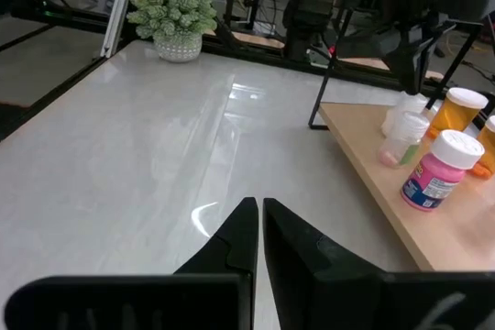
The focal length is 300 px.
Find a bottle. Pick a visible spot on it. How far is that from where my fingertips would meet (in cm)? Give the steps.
Where the fingertips would meet: at (266, 214), depth ≈ 10.9 cm
Bottle: at (456, 151), depth ≈ 26.4 cm
Forward = object depth − fingertip depth = 26.4 − 10.9 = 15.5 cm
Right of the fingertips ≈ 18.5 cm
Down from the fingertips ≈ -2.9 cm
Distance = √(forward² + right² + down²) = √(15.5² + 18.5² + (-2.9)²) = 24.3 cm
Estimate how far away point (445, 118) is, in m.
0.402
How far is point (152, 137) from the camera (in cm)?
41.4
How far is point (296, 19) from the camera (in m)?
0.592
